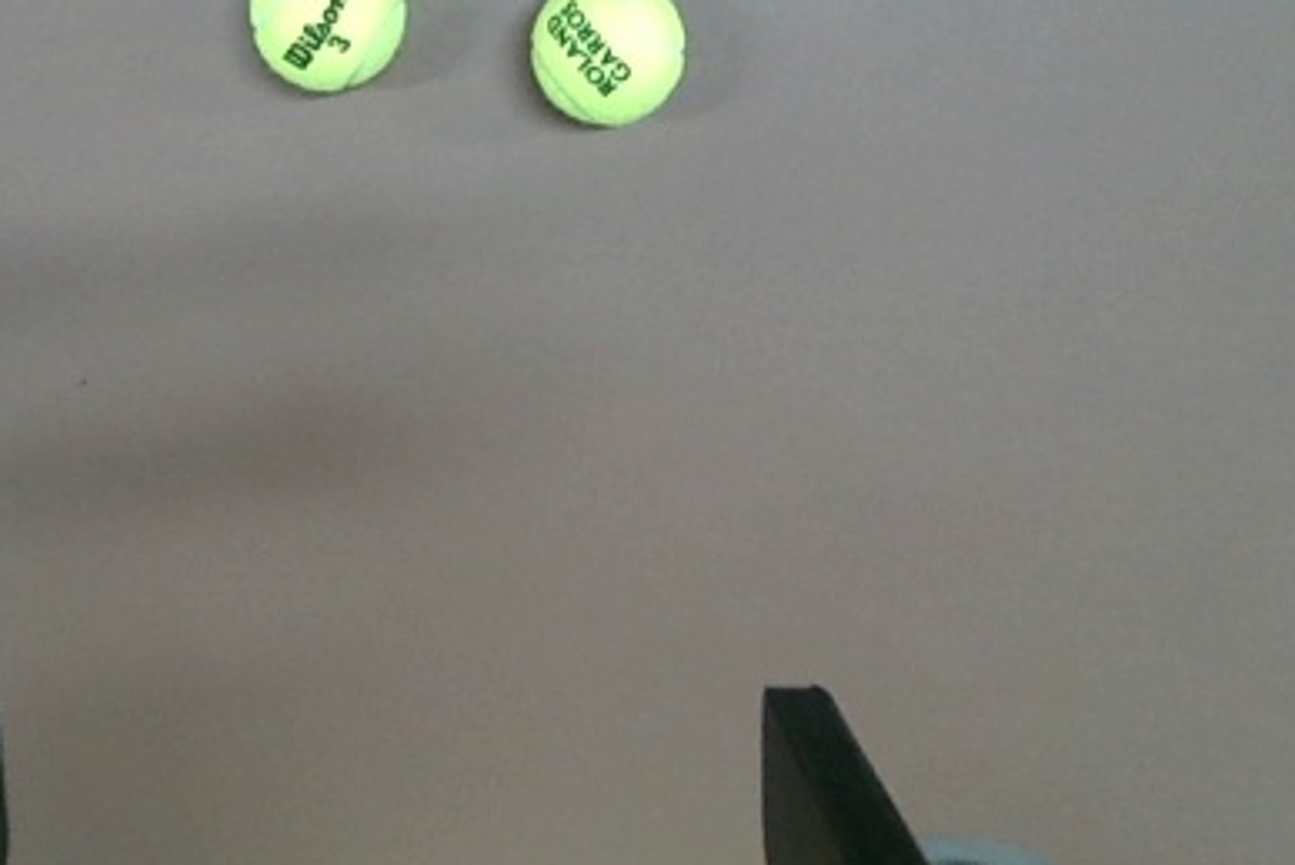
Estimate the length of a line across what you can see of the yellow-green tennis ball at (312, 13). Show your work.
True size: about 6.6 cm
Opposite edges: (251, 13), (405, 13)
Size in pixels = 405 - 251 = 154 px
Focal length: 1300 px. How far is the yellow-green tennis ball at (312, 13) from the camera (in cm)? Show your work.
Distance = focal length * true size / size in pixels = 1300 * 6.6 / 154 = 55.7 cm
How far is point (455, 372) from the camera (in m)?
0.64
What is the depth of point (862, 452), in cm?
64.9
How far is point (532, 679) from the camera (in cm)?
66.9
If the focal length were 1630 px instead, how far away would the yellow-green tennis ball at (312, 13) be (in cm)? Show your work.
Distance = focal length * true size / size in pixels = 1630 * 6.6 / 154 = 69.9 cm
